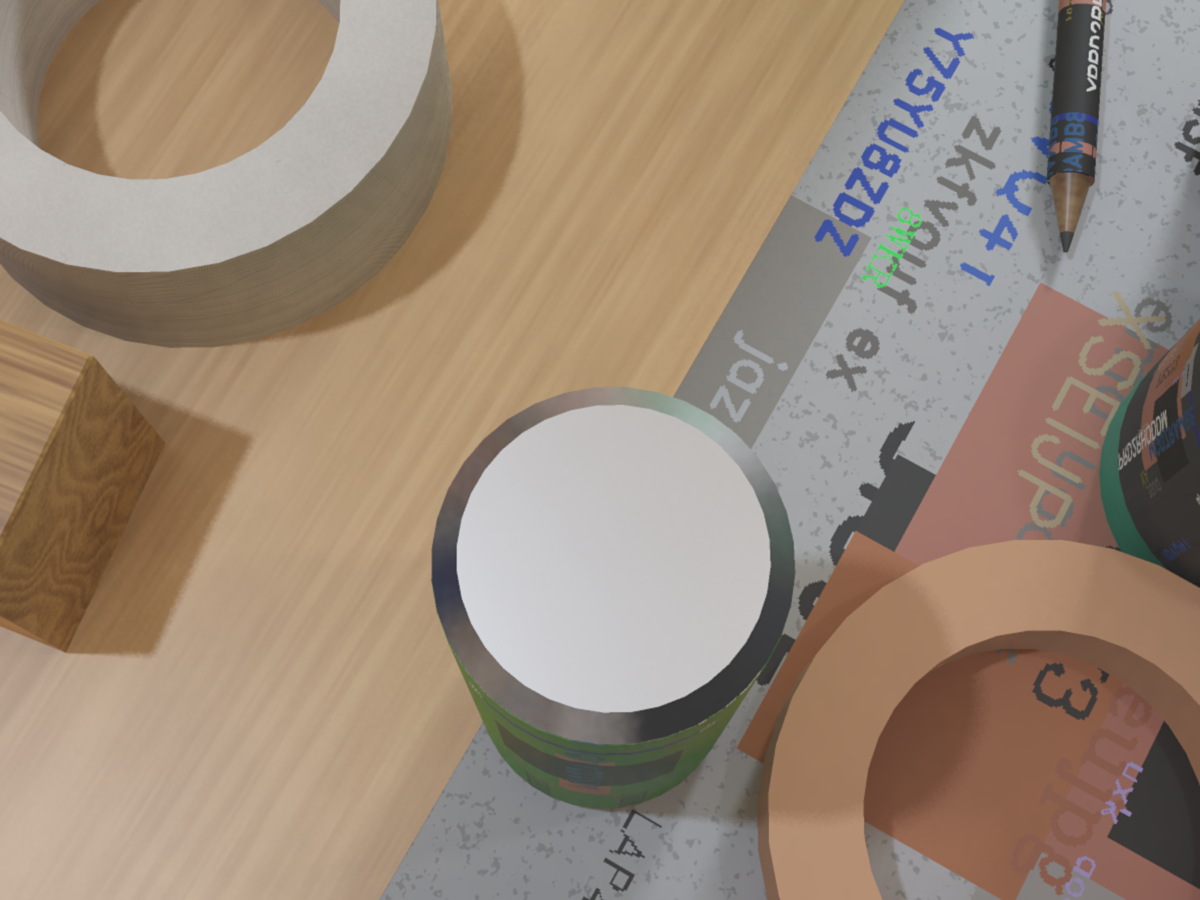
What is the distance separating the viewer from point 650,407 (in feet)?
0.891

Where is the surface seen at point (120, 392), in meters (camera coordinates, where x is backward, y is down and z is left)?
(-0.368, -0.011, 0.095)

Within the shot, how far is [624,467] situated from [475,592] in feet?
0.092

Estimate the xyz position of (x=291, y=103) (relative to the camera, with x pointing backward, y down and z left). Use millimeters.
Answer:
(-429, -80, 71)

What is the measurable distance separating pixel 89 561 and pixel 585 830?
0.118 metres

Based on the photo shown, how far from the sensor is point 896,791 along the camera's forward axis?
39.0cm

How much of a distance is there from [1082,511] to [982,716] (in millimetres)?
51

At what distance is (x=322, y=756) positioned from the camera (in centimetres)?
39.0

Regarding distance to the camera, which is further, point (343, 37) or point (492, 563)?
point (343, 37)

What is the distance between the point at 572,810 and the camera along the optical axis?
38.8cm

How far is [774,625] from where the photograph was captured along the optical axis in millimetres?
266

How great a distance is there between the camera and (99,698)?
39.3cm

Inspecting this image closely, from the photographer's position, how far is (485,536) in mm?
266

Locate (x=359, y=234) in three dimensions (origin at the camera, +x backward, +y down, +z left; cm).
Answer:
(-39.3, -4.6, 5.1)

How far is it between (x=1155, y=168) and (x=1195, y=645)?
11.7 centimetres

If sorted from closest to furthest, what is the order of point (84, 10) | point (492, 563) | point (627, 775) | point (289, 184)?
point (492, 563)
point (627, 775)
point (289, 184)
point (84, 10)

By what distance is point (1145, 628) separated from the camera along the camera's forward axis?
1.230 feet

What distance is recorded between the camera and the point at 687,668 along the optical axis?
0.261m

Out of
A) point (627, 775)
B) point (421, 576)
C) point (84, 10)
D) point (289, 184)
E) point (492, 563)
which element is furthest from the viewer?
point (84, 10)

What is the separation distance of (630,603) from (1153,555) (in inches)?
6.60

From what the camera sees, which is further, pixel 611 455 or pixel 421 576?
pixel 421 576

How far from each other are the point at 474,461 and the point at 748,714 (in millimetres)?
143

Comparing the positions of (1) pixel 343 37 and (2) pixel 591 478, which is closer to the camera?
(2) pixel 591 478
